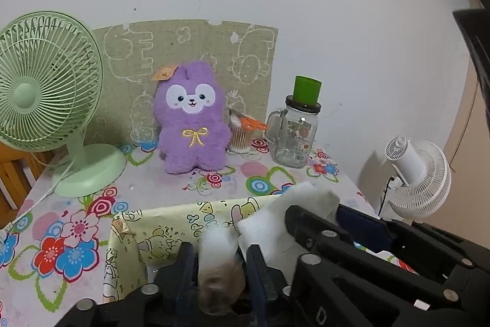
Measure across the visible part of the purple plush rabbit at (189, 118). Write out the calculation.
Physical span ≈ 12.2 cm
Edges: (159, 123), (223, 113)
Apparent span = sqrt((223 - 159)^2 + (123 - 113)^2) = 65 px
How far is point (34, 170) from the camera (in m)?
0.423
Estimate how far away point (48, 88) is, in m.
0.188
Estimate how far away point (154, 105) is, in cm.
38.5
